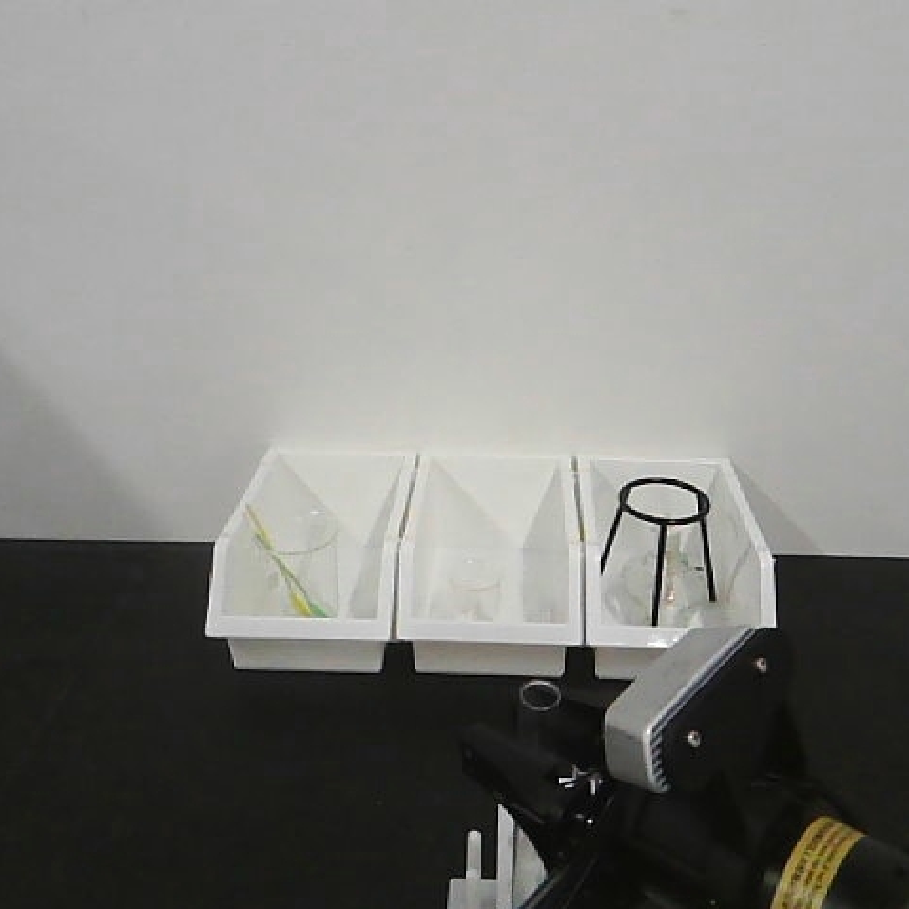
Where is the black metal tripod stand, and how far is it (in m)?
(687, 516), 0.951 m
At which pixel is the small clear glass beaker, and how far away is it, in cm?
(476, 582), 92.7 cm
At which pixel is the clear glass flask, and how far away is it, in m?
(679, 603), 0.882 m
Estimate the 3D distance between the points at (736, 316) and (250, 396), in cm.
48.4
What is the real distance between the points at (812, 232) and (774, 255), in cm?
3.8
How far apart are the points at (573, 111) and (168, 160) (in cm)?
37.1
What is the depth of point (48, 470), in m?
1.00
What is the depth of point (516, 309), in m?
0.90
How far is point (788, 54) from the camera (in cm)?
79.8
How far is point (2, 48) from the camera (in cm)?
81.7
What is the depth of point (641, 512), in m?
0.95
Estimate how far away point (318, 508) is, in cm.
97.4
